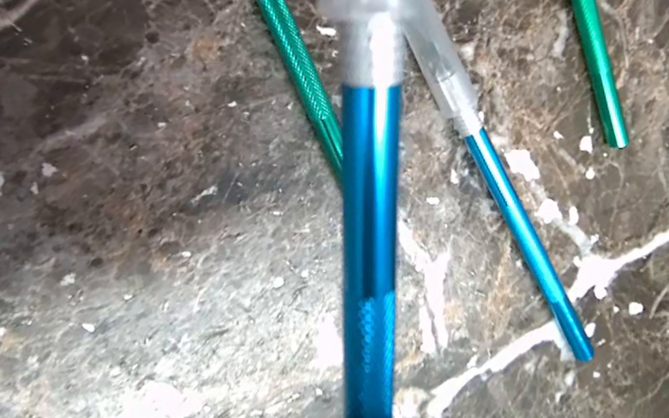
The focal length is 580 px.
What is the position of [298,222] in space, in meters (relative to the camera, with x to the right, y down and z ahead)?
(-0.010, 0.003, 0.180)

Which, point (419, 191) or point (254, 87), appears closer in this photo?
point (254, 87)

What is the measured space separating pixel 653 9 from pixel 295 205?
15.3 centimetres

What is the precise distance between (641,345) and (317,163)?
0.15 m

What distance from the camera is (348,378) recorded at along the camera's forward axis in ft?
0.29

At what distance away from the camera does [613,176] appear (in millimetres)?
214

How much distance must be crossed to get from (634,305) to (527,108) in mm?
89

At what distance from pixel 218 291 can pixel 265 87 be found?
0.06 m

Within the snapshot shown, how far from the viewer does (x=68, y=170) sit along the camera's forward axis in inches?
6.25

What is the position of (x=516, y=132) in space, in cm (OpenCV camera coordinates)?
(6.4, -2.6, 19.8)

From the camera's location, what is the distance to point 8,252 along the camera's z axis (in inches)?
6.23

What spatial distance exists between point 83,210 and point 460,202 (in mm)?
116

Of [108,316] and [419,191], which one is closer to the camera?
[108,316]

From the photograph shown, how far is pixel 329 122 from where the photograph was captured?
172 millimetres

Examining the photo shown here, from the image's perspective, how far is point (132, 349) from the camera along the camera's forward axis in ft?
0.56

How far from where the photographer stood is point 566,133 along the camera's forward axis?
20.4cm

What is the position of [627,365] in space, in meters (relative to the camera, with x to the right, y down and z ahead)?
(0.116, 0.056, 0.230)

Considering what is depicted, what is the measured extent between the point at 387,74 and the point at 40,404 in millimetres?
144

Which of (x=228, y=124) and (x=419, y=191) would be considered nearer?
(x=228, y=124)

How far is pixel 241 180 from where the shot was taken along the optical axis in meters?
0.17

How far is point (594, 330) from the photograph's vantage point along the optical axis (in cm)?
22.2
